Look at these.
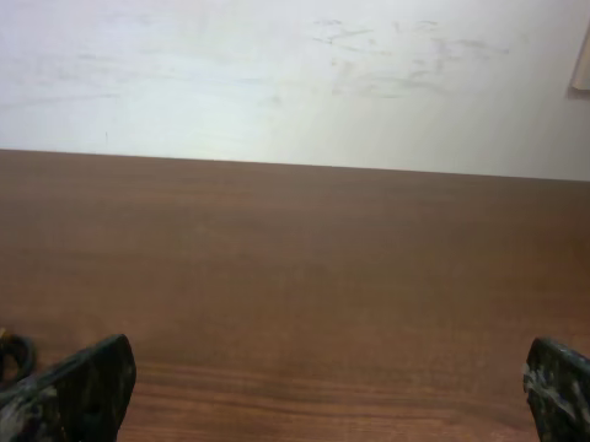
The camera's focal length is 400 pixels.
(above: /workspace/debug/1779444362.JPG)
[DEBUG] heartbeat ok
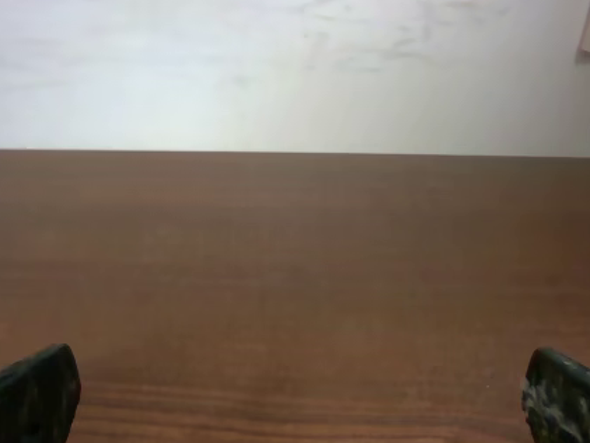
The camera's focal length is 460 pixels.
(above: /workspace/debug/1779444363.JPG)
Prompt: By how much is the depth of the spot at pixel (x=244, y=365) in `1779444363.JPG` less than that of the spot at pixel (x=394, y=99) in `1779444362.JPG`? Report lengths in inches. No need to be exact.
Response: 10

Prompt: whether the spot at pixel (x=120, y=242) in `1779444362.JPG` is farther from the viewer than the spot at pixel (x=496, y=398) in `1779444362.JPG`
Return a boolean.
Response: True

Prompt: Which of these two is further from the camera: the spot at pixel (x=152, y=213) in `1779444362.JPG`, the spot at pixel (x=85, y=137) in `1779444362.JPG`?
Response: spot at pixel (x=85, y=137) in `1779444362.JPG`

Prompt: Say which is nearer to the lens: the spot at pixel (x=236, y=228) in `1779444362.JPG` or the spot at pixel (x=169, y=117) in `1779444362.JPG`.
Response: spot at pixel (x=236, y=228) in `1779444362.JPG`

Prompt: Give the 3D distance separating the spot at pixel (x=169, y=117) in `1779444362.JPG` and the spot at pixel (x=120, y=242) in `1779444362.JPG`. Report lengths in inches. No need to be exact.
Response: 10

